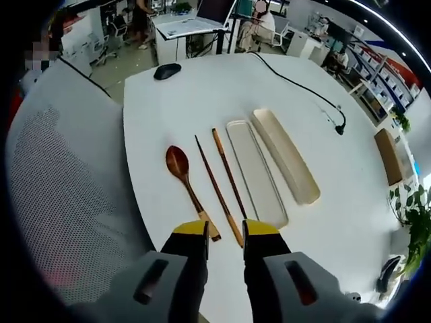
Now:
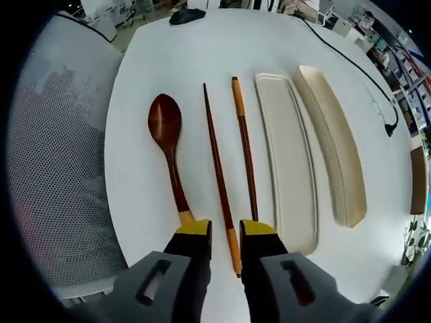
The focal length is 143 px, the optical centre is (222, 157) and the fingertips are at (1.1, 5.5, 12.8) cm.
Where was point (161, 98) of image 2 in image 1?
[173, 149]
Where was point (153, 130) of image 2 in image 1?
[171, 169]
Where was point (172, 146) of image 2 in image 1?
[186, 176]
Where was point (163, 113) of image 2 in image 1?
[177, 158]
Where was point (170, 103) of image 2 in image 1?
[178, 151]
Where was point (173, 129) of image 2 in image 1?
[184, 166]
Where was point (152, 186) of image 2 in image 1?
[177, 202]
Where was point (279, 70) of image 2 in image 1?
[242, 115]
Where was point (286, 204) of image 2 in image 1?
[258, 198]
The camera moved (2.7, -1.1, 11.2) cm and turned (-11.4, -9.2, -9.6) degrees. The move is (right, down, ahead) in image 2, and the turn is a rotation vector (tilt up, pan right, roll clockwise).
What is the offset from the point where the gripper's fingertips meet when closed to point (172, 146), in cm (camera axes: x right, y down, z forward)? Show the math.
Same point in image 1: (186, 176)
Lens distortion: small
With the camera's turn undone = (186, 176) rotated by (11.4, 9.2, 9.6) degrees = (209, 143)
Parallax in x = 209 - 172 = 37 px
Pixels from centre = 209 - 222 = -13 px
Depth = (focal length * move right - pixels from centre * move ahead) / parallax = (143 * 2.7 - (-13) * 11.2) / 37 = (386.1 - (-145.6)) / 37 = 531.7 / 37 = 14.4 cm
Right of the camera ~ -5.3 cm
Down from the camera ~ -1.1 cm
Offset = (right, down, depth) - fingertips = (-5.3, -1.1, 14.4) - (1.1, 5.5, 12.8) = (-6.4, -6.6, 1.6) cm
Between the fingers? no
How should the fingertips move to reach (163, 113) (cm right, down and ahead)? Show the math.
Same point in image 1: (177, 158)
Lens distortion: small
With the camera's turn undone = (177, 158) rotated by (11.4, 9.2, 9.6) degrees = (203, 124)
Parallax in x = 203 - 163 = 40 px
Pixels from centre = 203 - 222 = -19 px
Depth = (focal length * move right - pixels from centre * move ahead) / parallax = (143 * 2.7 - (-19) * 11.2) / 40 = (386.1 - (-212.8)) / 40 = 598.9 / 40 = 15.0 cm
Right of the camera ~ -6.8 cm
Down from the camera ~ -5.1 cm
Offset = (right, down, depth) - fingertips = (-6.8, -5.1, 15.0) - (1.1, 5.5, 12.8) = (-7.9, -10.6, 2.2) cm
Between the fingers? no
